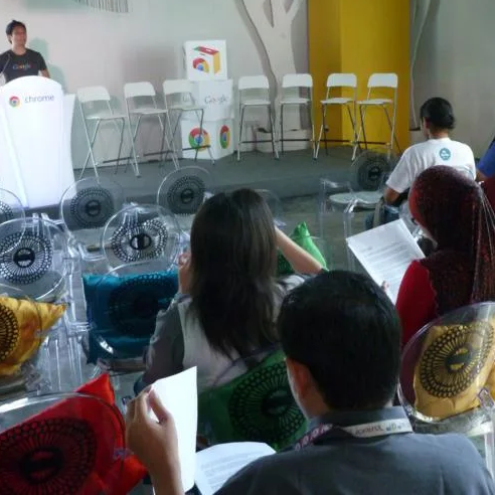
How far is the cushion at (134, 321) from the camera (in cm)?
260.0
